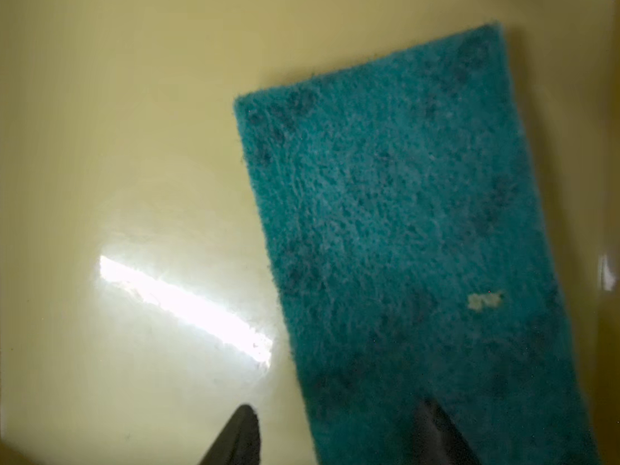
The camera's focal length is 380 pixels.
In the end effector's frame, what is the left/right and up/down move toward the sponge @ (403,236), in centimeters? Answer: 1.6 centimeters to the right and 4.2 centimeters up
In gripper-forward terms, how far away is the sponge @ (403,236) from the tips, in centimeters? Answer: 1.8 centimeters
